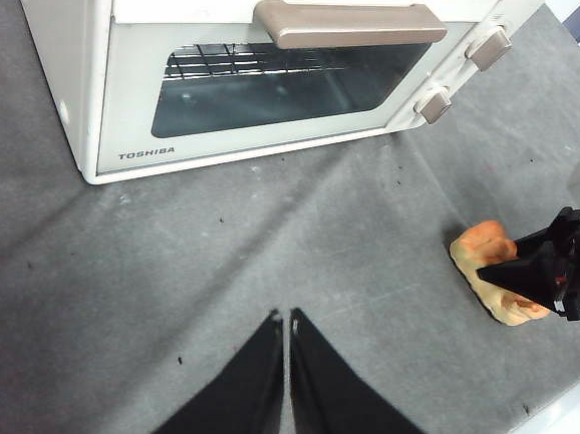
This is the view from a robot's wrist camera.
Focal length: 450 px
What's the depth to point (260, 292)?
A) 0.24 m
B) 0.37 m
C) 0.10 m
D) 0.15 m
B
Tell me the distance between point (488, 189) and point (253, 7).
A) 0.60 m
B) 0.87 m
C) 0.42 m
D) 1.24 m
C
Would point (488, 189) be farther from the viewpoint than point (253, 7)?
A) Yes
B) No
A
